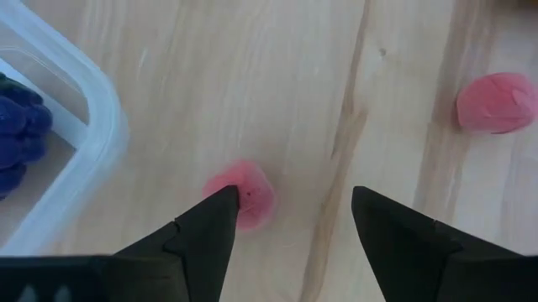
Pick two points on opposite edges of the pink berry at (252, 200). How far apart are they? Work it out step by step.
Real span ≈ 3.2 cm
Edge pixels: (221, 173), (270, 216)
Span in the image = √((270 - 221)² + (216 - 173)²) = 65 px
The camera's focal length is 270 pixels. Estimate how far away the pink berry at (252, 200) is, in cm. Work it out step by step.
Depth = focal length · real span / span in the image = 270 · 3.2 / 65 = 13.3 cm
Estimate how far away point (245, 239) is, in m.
0.136
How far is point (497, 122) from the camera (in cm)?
12.1
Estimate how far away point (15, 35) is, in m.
0.133
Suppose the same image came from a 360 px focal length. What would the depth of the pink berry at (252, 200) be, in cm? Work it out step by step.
Depth = focal length · real span / span in the image = 360 · 3.2 / 65 = 17.7 cm
